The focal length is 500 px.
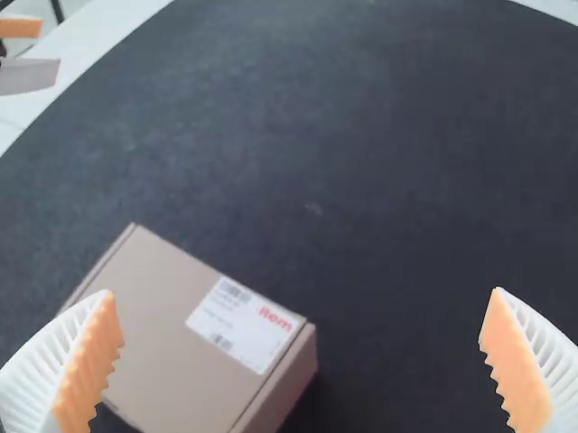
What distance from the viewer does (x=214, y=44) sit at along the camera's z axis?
2.315 feet

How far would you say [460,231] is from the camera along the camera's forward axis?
47.3 centimetres

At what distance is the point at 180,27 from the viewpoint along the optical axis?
753mm

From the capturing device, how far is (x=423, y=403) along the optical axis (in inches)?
14.74

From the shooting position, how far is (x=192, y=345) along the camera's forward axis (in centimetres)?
32.3

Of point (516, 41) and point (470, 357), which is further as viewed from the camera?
point (516, 41)

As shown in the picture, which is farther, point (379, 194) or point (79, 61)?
point (79, 61)

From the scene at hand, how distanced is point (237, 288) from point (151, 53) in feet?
1.70

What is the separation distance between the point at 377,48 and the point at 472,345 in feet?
1.48

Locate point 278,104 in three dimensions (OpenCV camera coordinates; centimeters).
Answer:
(-2.1, -15.3, 60.3)

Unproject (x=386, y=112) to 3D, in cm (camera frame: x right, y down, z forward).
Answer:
(10.9, -14.0, 58.3)

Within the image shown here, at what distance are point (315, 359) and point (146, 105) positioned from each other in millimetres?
428

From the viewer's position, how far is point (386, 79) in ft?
2.04

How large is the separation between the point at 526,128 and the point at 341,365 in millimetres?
383

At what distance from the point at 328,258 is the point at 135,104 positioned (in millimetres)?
359

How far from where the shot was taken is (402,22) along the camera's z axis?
714 mm

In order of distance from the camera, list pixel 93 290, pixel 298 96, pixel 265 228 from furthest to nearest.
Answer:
pixel 298 96
pixel 265 228
pixel 93 290

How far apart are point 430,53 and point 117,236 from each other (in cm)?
49.0

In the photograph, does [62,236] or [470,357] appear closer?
[470,357]

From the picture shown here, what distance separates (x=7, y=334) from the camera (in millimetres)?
434

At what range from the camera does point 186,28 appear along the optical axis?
74.9 cm

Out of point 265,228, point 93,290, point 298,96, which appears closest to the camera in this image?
point 93,290

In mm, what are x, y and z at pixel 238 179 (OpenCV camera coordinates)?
(-61, -52, 534)
